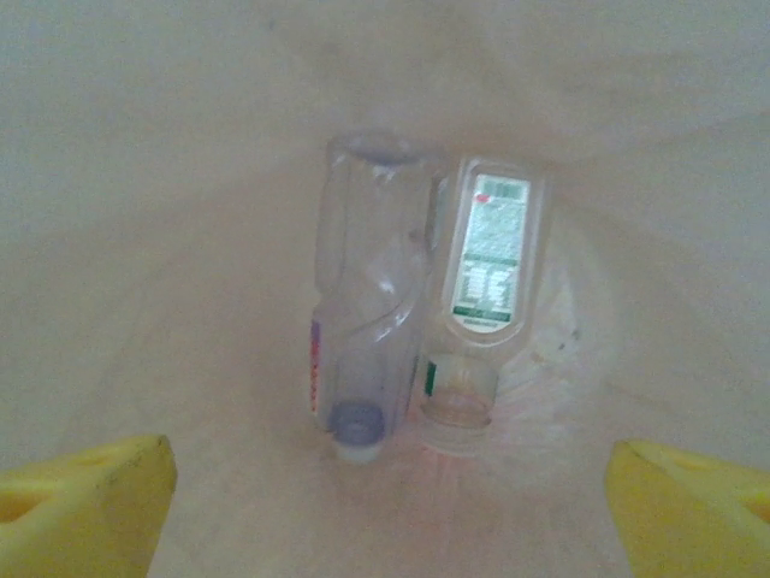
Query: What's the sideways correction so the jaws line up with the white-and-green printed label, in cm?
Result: right 5.0 cm
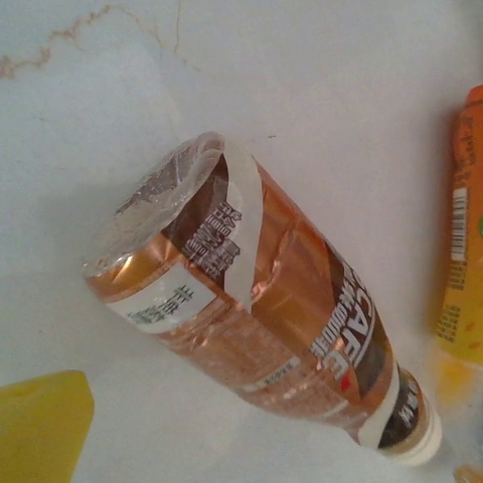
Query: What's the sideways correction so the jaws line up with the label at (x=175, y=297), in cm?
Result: left 2.6 cm
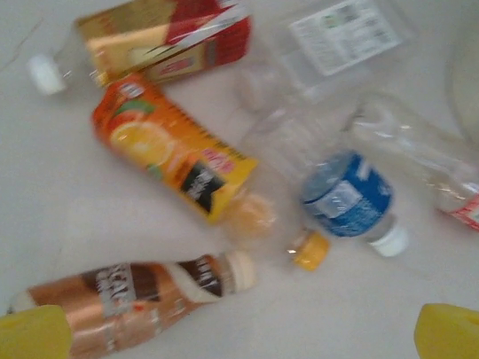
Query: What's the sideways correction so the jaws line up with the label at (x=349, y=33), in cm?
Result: right 9.7 cm
